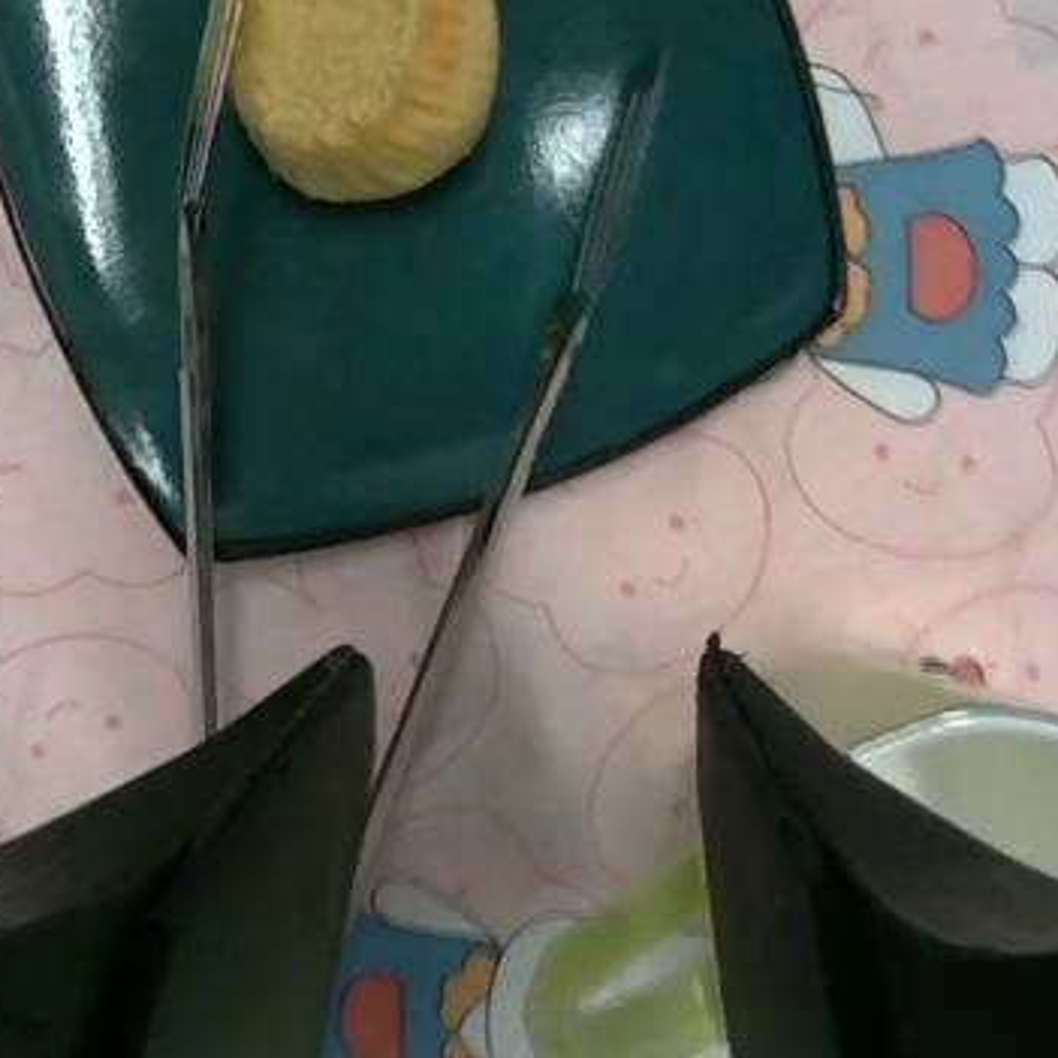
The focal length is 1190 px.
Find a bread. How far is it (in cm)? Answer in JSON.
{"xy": [363, 43], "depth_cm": 24.3}
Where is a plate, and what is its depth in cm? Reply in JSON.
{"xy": [613, 257], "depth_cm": 27.4}
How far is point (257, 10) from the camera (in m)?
0.24
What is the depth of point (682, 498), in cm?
29.5
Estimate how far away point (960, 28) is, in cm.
28.7
